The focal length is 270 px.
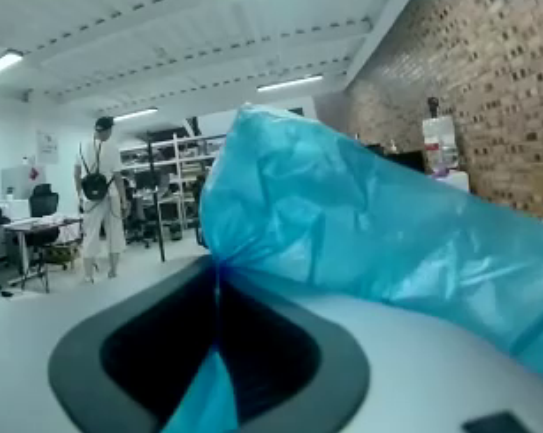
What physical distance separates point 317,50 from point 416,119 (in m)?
2.064

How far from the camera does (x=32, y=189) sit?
2.909 meters

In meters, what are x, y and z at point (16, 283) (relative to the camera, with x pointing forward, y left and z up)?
(2.328, 2.799, -1.020)

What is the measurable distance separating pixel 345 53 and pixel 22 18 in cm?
466.0

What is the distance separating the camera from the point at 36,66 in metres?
2.022

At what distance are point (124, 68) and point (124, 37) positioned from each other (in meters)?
0.940

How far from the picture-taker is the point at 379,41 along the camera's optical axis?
2.771 meters

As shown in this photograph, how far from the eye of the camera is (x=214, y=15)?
225.0 centimetres

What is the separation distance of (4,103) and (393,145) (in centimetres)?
541.0

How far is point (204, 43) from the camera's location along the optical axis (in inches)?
113.24

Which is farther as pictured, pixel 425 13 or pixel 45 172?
pixel 45 172

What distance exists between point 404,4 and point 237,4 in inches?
66.48

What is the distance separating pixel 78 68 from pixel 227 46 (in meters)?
2.238

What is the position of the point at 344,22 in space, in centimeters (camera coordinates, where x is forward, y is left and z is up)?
(287.4, -107.8, 242.9)

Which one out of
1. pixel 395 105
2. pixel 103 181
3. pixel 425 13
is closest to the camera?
pixel 425 13

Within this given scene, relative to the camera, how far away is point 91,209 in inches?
96.67

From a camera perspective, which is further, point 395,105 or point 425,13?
point 395,105

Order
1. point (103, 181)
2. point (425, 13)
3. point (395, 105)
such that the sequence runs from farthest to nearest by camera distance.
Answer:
1. point (395, 105)
2. point (103, 181)
3. point (425, 13)

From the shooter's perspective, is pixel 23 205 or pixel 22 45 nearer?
pixel 22 45

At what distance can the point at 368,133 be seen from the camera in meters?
4.252

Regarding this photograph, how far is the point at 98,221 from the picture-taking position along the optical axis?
252.5 cm

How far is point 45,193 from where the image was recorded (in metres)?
2.913

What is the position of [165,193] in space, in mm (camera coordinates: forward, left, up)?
(4892, 2023, 374)
